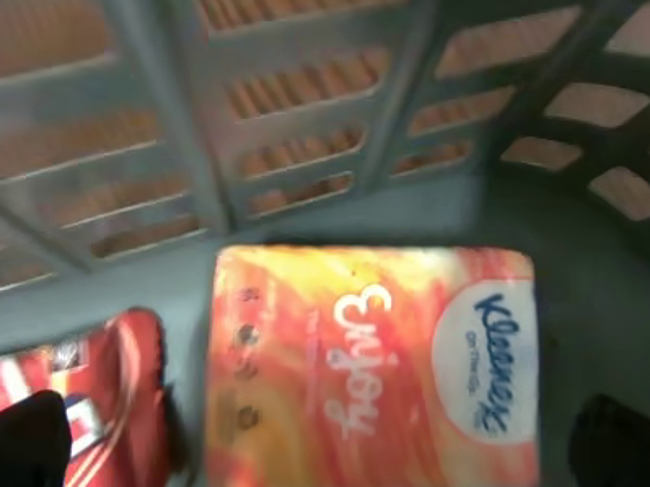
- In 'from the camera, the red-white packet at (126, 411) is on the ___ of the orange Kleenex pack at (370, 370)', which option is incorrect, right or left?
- Right.
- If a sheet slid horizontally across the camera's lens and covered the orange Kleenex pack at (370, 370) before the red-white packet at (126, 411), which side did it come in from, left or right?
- Right.
